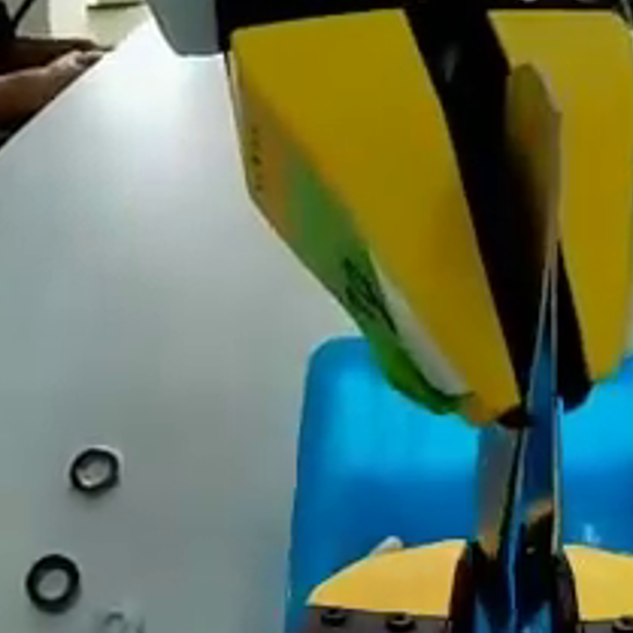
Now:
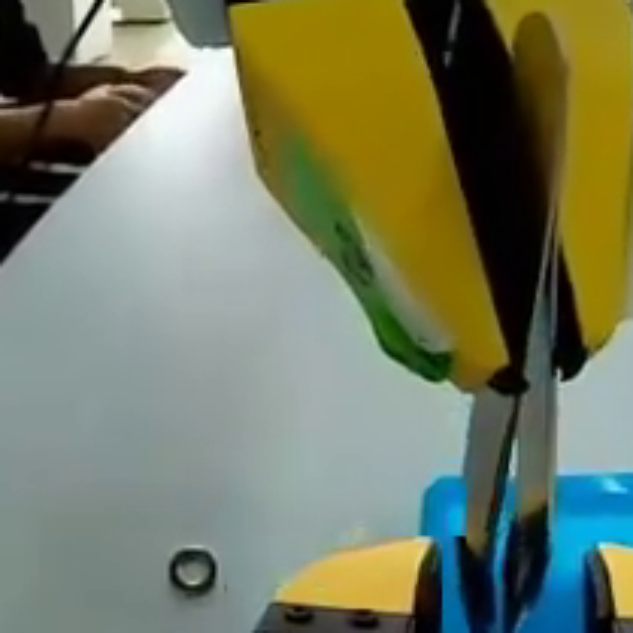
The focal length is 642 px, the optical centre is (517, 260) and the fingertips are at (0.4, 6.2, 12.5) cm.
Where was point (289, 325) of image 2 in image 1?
[229, 268]
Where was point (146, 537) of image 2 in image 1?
[56, 444]
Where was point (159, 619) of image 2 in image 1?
[63, 521]
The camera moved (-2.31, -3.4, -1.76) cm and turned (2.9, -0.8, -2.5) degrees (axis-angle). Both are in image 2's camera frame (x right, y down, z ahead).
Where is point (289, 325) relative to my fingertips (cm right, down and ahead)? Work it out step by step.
Same point in image 1: (229, 268)
Lens distortion: too large to triangulate
Depth ≈ 30.4 cm
Right of the camera ≈ -11.3 cm
Down from the camera ≈ 3.3 cm
From the fingertips = (right, down, depth) - fingertips = (-11.3, 3.3, 30.4) - (0.4, 6.2, 12.5) = (-11.7, -2.9, 17.9) cm
Between the fingers? no
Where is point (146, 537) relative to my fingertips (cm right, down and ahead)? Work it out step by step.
Same point in image 1: (56, 444)
Lens distortion: too large to triangulate
Depth ≈ 19.0 cm
Right of the camera ≈ -13.5 cm
Down from the camera ≈ 10.1 cm
From the fingertips = (right, down, depth) - fingertips = (-13.5, 10.1, 19.0) - (0.4, 6.2, 12.5) = (-13.9, 3.9, 6.5) cm
Between the fingers? no
